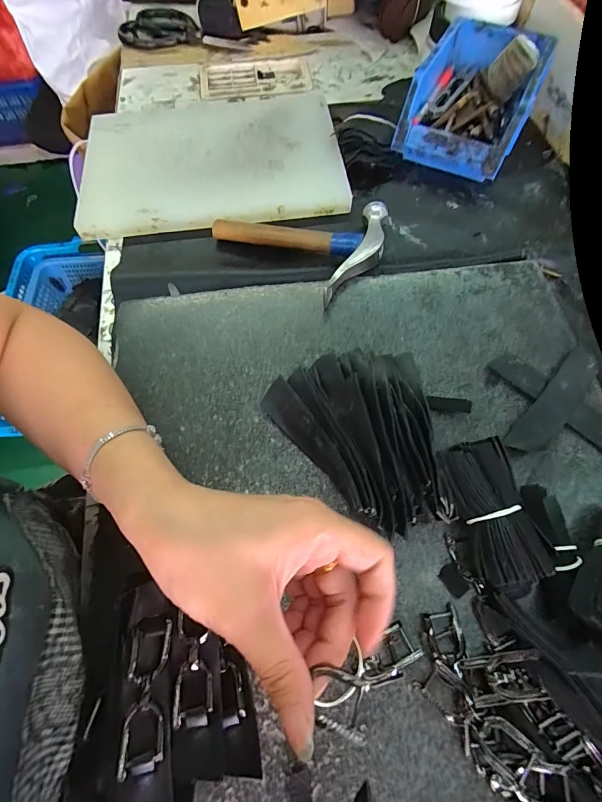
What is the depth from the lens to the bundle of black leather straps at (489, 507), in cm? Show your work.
Edge pixels: (469, 443), (525, 592)
Real span across the view ≈ 10.8 cm
Span in the image = √((525 - 469)² + (592 - 443)²) = 159 px
Focal length ≈ 380 px
Distance = focal length · real span / span in the image = 380 · 10.8 / 159 = 25.8 cm
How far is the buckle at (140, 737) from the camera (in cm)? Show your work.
Edge pixels: (146, 701), (138, 777)
Real span across the view ≈ 4.1 cm
Span in the image = √((146 - 138)² + (777 - 701)²) = 76 px
Distance = focal length · real span / span in the image = 380 · 4.1 / 76 = 20.5 cm
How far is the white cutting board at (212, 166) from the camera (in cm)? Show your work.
Edge pixels: (80, 186), (342, 155)
Real span across the view ≈ 31.0 cm
Span in the image = √((342 - 80)² + (186 - 155)²) = 264 px
Distance = focal length · real span / span in the image = 380 · 31.0 / 264 = 44.6 cm
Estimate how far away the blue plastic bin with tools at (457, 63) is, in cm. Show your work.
Edge pixels: (498, 25), (446, 173)
Real span across the view ≈ 18.1 cm
Span in the image = √((498 - 446)² + (173 - 25)²) = 157 px
Distance = focal length · real span / span in the image = 380 · 18.1 / 157 = 43.8 cm
